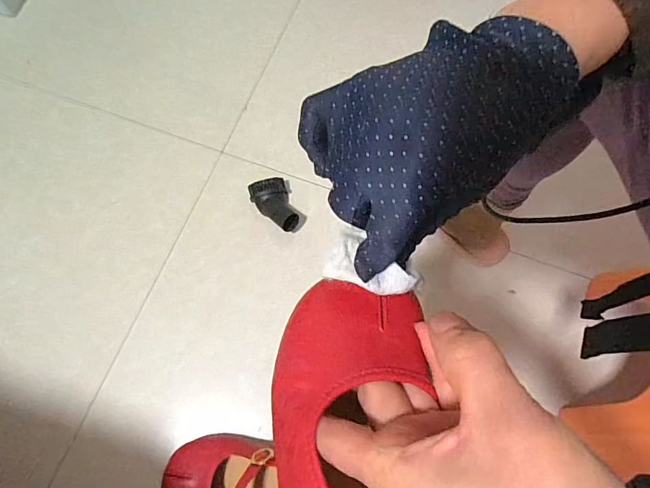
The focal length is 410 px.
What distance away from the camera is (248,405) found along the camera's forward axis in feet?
2.095

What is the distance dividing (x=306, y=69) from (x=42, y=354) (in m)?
0.693

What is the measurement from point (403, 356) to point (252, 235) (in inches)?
21.75

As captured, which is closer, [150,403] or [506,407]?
[506,407]

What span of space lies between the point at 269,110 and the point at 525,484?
2.546 feet

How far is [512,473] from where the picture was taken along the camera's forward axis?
134 millimetres

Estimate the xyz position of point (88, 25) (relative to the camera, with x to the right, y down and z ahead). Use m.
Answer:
(-0.502, -0.464, 0.879)

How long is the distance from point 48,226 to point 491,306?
77.2 cm

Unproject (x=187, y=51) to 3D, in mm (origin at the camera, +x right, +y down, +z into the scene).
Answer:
(-282, -394, 847)

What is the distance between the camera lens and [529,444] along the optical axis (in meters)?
0.133

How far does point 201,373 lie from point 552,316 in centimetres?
58.3

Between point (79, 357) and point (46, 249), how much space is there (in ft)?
0.630

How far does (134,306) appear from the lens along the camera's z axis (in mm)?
693

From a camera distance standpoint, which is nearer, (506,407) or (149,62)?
(506,407)

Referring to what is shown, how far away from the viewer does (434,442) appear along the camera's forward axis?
0.156m

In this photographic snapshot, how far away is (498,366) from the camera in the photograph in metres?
0.149

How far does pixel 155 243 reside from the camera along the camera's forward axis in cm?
73.0

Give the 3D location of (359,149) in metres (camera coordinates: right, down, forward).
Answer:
(0.016, -0.045, 0.195)

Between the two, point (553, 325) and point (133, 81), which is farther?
point (133, 81)

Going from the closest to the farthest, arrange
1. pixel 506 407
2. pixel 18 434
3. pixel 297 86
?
1. pixel 506 407
2. pixel 18 434
3. pixel 297 86

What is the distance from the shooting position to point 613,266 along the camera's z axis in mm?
698

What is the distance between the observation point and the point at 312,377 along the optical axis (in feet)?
0.694

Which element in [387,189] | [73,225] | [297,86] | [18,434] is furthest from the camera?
[297,86]
